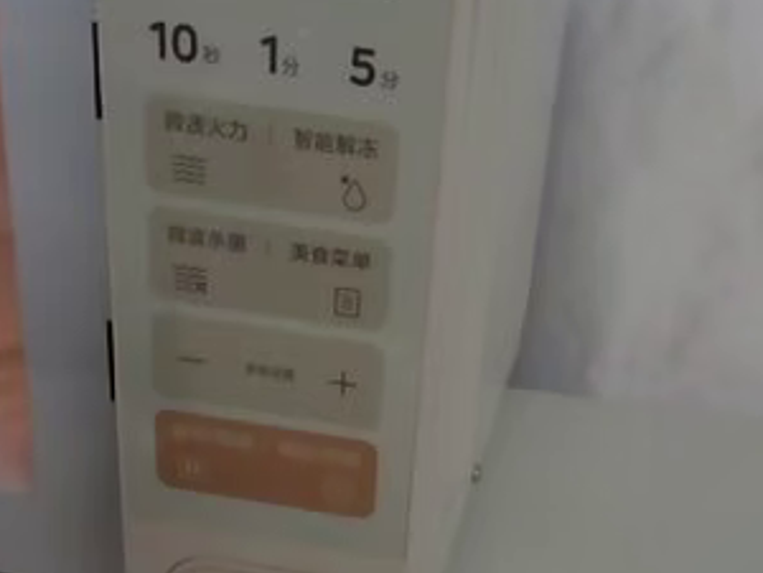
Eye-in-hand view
Query: Need to know how long the button near (212, 362) is before moving on. In mm, please.
Result: 57 mm
Query: In this picture, how far from the camera is the button near (212, 362) in mm?
Result: 247 mm
